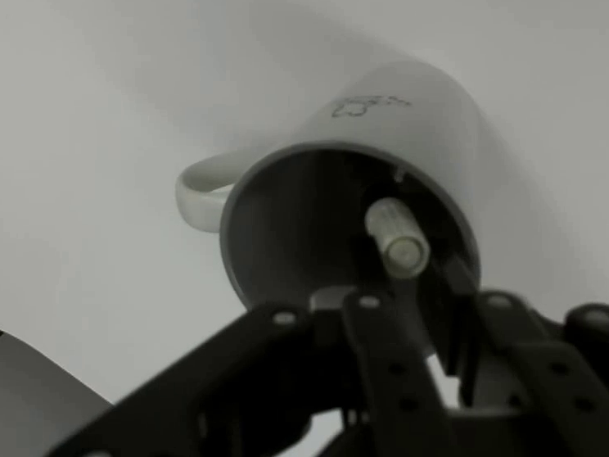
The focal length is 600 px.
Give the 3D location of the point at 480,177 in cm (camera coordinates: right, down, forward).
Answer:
(8.7, -2.6, 29.9)

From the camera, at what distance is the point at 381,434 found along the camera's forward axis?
8.3cm

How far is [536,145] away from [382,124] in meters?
0.13

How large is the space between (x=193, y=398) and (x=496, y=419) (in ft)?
0.16

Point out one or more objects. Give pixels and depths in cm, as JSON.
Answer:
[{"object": "marker", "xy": [397, 233], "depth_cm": 16.5}]

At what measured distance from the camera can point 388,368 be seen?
99 millimetres

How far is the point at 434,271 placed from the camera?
15.6cm

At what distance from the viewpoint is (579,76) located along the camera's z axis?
0.859 feet

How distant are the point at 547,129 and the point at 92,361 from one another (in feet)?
1.20

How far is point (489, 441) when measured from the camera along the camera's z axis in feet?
0.30

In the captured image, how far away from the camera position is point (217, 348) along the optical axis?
111 mm

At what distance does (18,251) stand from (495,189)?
0.33 metres

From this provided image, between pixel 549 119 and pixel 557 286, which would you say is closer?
pixel 549 119

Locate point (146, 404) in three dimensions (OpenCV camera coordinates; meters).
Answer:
(-0.025, 0.028, 0.097)

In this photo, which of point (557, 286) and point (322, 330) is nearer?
point (322, 330)

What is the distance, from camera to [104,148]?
1.185 feet

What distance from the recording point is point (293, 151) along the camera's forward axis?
17.4cm
